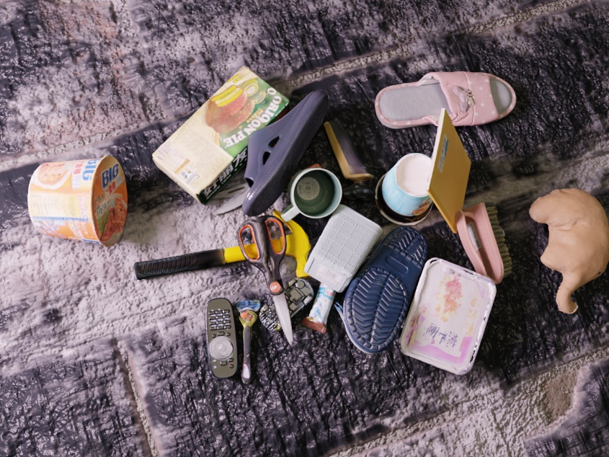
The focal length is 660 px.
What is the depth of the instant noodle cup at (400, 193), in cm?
116.0
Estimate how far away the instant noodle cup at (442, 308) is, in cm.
113.5
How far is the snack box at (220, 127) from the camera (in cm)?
117.3
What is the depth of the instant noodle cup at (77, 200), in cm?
109.1
